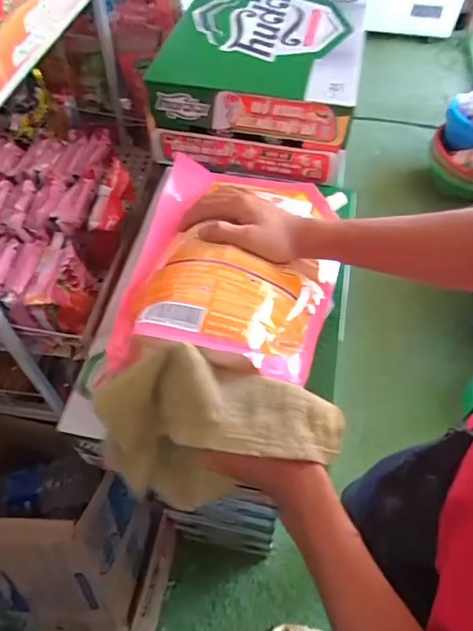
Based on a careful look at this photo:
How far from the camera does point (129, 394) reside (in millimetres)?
388

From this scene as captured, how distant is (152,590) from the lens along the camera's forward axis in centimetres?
100.3

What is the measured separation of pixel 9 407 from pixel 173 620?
74.4 cm

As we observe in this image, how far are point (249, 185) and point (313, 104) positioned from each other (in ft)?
0.43

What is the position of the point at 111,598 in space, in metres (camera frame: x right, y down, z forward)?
(-0.234, 0.531, 0.893)

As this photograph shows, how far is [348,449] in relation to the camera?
1468 mm

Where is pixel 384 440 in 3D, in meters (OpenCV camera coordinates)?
(0.460, 0.387, 1.480)

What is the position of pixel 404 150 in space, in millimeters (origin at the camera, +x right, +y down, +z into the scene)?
(763, -752, 2172)

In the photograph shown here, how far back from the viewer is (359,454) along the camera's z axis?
1.46 metres

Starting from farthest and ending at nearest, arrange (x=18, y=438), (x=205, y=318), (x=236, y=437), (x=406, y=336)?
1. (x=406, y=336)
2. (x=18, y=438)
3. (x=205, y=318)
4. (x=236, y=437)

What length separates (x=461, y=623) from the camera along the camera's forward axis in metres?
0.34

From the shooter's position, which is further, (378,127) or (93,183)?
(378,127)

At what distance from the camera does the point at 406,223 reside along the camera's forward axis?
1.581 ft

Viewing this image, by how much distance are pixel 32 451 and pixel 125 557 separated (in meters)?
0.29

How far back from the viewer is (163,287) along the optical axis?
1.457 feet

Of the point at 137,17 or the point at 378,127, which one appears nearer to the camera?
the point at 137,17

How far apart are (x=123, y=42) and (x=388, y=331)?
43.74 inches

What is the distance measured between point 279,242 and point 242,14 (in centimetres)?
43.3

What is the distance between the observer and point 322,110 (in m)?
0.58

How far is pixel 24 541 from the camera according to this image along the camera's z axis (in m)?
0.69

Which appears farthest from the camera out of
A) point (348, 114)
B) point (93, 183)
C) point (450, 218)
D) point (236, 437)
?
point (93, 183)

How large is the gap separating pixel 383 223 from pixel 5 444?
711 mm

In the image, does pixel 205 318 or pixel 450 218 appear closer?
pixel 205 318
